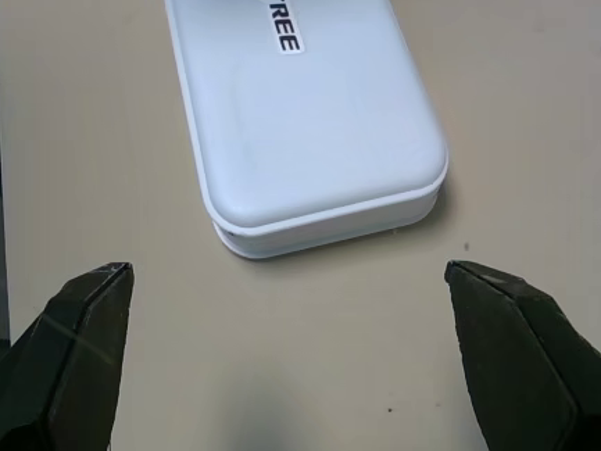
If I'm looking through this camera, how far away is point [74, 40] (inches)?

It's about 9.7 in away.

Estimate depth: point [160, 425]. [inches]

Roughly 7.0 in from the viewpoint.

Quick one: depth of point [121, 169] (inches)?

8.6 in or so.

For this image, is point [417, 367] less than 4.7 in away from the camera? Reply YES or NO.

NO.

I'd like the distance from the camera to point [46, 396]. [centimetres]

I'd estimate 7.4 cm.

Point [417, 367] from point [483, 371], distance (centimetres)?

8.3 cm

